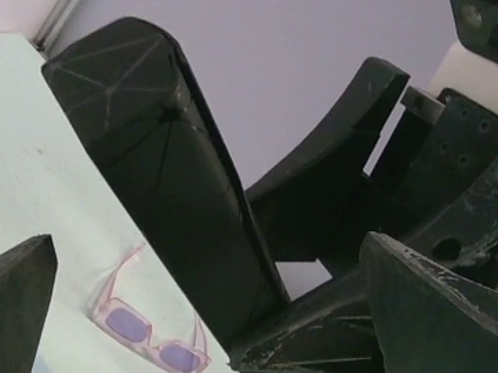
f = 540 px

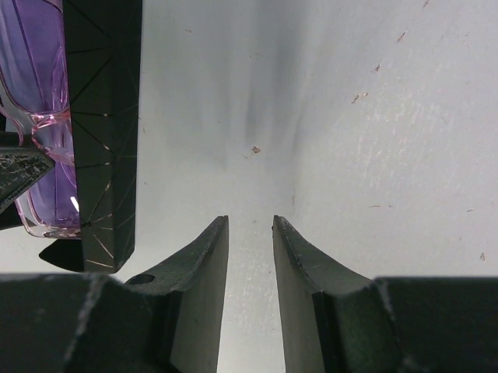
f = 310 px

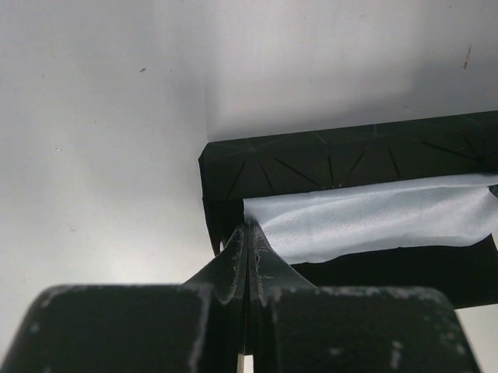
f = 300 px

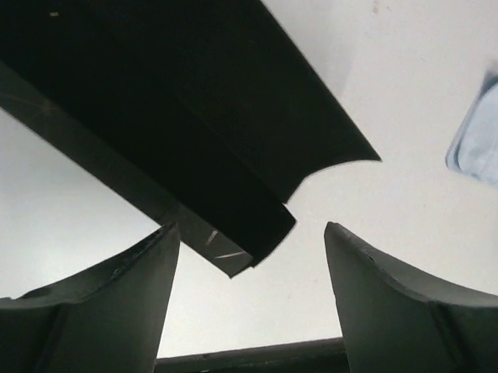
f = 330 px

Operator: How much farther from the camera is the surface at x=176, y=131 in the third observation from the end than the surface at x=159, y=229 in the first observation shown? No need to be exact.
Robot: 25 mm
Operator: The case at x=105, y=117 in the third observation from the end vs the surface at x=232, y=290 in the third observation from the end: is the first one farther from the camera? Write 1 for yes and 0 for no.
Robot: 0
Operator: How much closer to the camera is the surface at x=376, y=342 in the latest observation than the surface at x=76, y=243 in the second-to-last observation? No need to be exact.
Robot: 84 mm
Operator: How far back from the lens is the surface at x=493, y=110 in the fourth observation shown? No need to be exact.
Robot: 217 mm
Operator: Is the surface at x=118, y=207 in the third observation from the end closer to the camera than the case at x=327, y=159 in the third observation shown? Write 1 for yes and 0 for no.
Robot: 0
